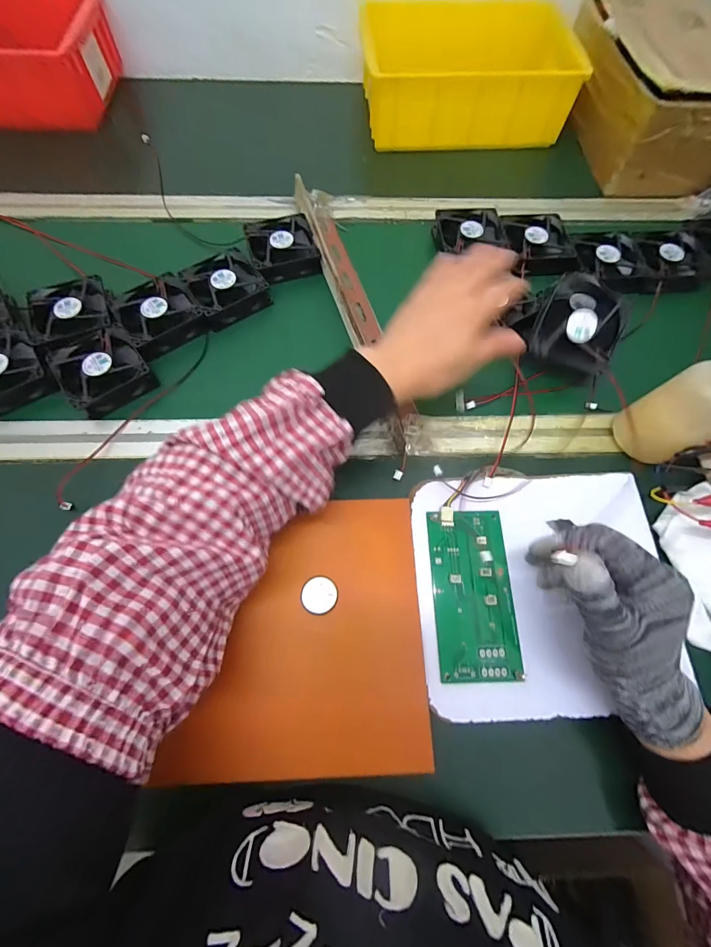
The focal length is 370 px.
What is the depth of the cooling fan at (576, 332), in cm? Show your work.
Edges: (590, 275), (548, 369)
Real size ≈ 10.7 cm
Size in pixels = sqrt((590 - 548)^2 + (369 - 275)^2) = 103 px
Depth = focal length * real size / size in pixels = 370 * 10.7 / 103 = 38.4 cm
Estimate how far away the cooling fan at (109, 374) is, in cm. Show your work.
Edges: (63, 392), (137, 350)
Real size ≈ 9.1 cm
Size in pixels = sqrt((137 - 63)^2 + (392 - 350)^2) = 85 px
Depth = focal length * real size / size in pixels = 370 * 9.1 / 85 = 39.6 cm
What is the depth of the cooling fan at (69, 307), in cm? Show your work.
Edges: (29, 321), (110, 298)
Real size ≈ 9.4 cm
Size in pixels = sqrt((110 - 29)^2 + (321 - 298)^2) = 84 px
Depth = focal length * real size / size in pixels = 370 * 9.4 / 84 = 41.4 cm
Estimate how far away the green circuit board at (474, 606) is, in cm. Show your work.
Edges: (466, 511), (483, 682)
Real size ≈ 14.3 cm
Size in pixels = sqrt((483 - 466)^2 + (682 - 511)^2) = 172 px
Depth = focal length * real size / size in pixels = 370 * 14.3 / 172 = 30.8 cm
